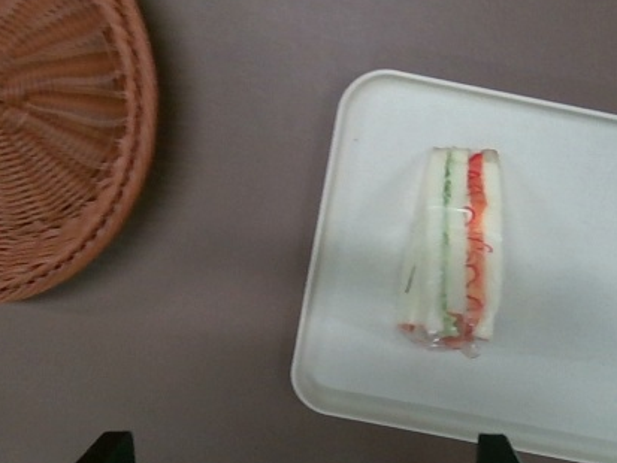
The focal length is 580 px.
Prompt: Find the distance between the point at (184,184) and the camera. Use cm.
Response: Roughly 44.5 cm

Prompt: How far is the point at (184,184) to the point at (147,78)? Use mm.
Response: Roughly 92 mm

